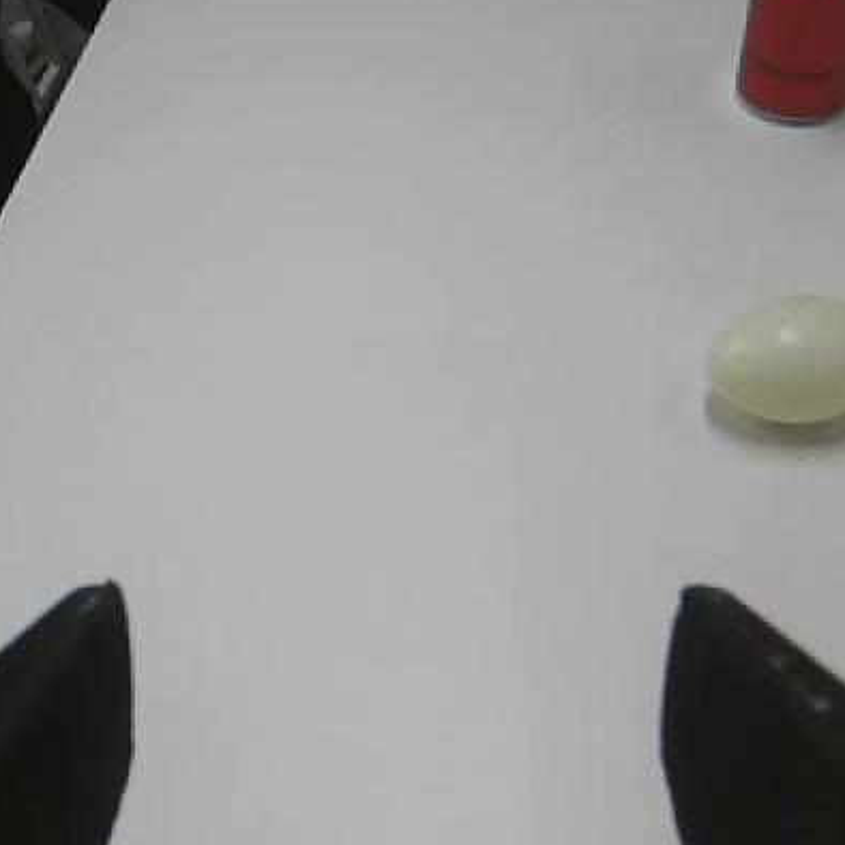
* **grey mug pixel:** Not found
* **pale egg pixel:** <792, 359>
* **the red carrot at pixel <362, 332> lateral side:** Not in view
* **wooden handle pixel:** No wooden handle visible
